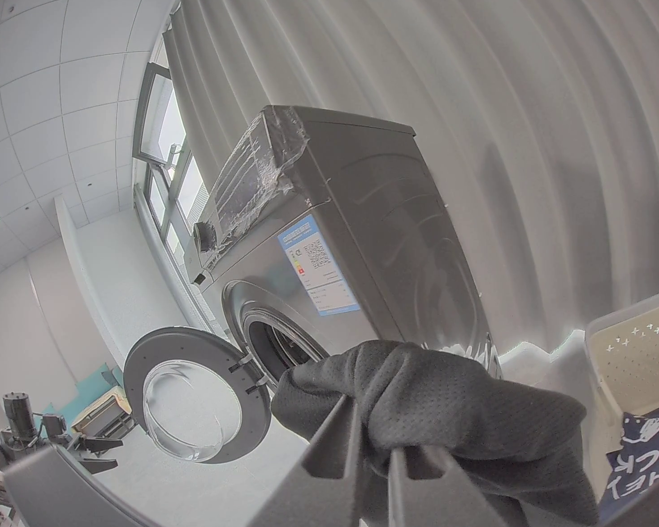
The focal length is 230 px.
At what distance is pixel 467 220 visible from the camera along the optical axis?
61.9 cm

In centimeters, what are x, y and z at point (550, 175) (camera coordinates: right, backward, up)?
(61.6, -45.3, 26.1)

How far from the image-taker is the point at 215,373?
57.6cm

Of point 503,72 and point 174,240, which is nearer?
point 503,72

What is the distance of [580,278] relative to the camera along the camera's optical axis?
473 millimetres

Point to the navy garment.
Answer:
(657, 452)

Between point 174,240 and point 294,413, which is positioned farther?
point 174,240

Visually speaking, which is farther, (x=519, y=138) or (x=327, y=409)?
(x=519, y=138)

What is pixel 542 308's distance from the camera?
526mm

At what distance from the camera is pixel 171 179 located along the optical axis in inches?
99.24

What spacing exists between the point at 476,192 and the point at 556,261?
1.105 ft

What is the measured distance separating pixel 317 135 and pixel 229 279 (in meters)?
0.315

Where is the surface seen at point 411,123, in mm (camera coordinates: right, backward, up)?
(226, -589, 414)

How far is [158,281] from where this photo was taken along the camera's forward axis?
350.8 cm

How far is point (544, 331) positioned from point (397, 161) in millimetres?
737

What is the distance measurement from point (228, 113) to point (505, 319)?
61.00 inches

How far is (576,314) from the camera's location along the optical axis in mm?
513

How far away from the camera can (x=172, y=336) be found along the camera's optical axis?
55.9cm
